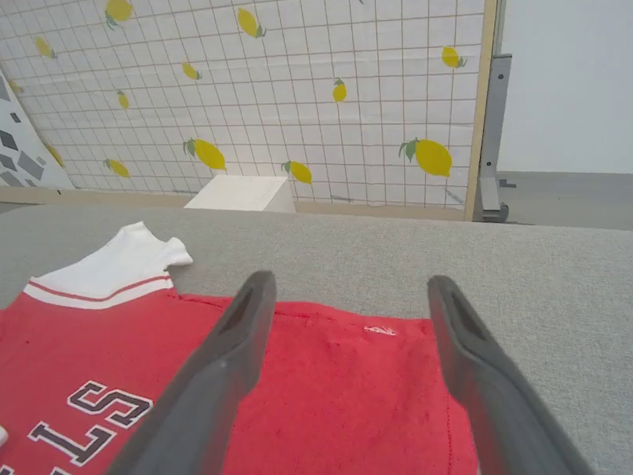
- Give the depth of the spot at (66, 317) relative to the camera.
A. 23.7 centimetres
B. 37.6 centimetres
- B
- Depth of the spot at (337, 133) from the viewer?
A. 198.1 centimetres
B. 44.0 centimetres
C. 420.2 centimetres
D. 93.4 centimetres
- D
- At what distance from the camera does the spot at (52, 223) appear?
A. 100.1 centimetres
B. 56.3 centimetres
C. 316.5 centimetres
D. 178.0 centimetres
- B
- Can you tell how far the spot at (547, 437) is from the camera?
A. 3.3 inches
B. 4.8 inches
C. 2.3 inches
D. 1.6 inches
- C
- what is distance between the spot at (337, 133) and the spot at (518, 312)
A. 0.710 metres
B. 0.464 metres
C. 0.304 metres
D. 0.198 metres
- A
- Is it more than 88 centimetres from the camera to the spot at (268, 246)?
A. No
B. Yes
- A
